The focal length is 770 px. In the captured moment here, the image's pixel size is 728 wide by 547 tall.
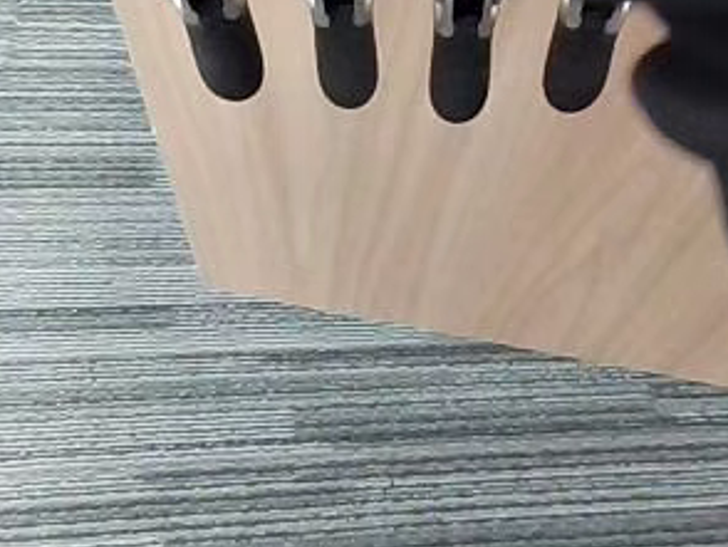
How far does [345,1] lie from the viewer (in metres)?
0.153

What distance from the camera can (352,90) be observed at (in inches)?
6.96

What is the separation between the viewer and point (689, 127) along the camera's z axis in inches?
2.68

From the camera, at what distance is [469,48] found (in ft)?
0.516

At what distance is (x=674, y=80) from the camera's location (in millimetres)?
68

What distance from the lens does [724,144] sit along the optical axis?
0.066 meters
